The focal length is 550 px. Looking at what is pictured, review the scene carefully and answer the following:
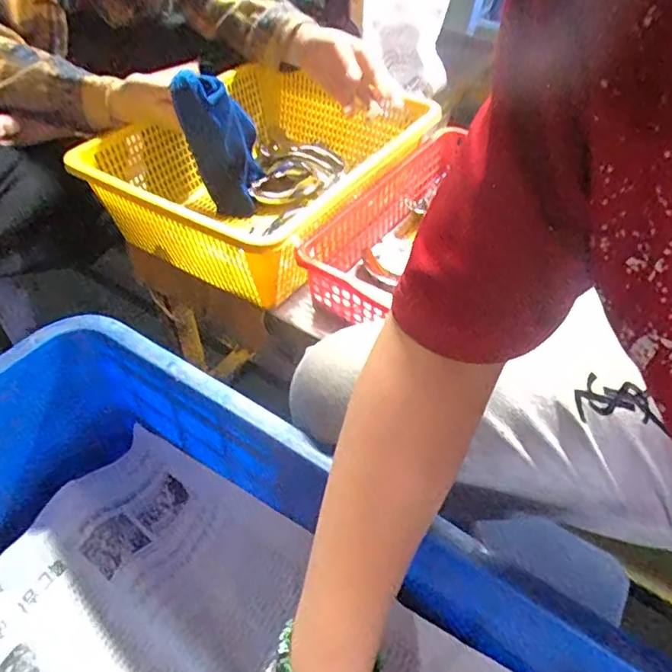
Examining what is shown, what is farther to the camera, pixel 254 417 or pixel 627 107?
pixel 254 417

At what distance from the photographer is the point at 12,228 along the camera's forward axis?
0.652m

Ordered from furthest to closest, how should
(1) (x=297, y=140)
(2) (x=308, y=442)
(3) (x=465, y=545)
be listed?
(1) (x=297, y=140)
(2) (x=308, y=442)
(3) (x=465, y=545)

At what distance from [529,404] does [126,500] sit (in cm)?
35.4

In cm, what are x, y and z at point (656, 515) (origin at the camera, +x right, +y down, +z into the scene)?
(22.7, 12.7, 39.3)

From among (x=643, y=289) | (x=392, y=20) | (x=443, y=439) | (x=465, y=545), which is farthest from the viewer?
(x=392, y=20)

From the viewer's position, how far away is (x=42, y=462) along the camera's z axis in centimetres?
47.5

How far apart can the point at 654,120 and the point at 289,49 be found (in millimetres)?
672

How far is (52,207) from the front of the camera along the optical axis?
68.8 cm

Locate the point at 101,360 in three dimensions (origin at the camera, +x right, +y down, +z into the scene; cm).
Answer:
(-19.7, 2.1, 46.6)

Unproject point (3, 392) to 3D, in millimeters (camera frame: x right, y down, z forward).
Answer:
(-253, 43, 421)

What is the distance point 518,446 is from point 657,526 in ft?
0.415

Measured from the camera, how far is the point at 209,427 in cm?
43.4

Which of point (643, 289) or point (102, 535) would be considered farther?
point (102, 535)

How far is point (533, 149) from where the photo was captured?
0.783 ft

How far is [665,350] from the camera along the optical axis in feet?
0.783

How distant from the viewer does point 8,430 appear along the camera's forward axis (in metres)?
0.440

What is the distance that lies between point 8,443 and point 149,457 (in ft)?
0.395

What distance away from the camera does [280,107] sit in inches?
33.33

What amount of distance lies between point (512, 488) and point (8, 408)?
0.385 meters

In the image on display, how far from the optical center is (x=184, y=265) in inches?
26.15

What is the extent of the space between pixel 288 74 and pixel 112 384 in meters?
0.534

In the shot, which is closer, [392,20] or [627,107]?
[627,107]
